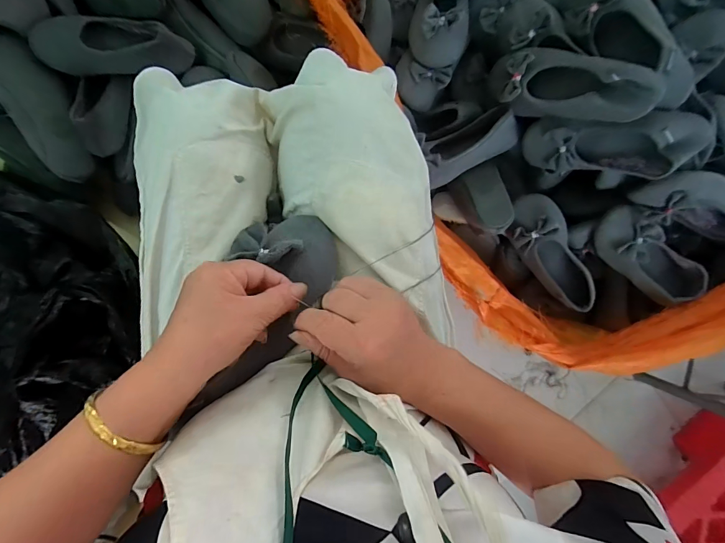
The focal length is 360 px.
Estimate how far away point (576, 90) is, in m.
0.53
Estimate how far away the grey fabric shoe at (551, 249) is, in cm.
65.1
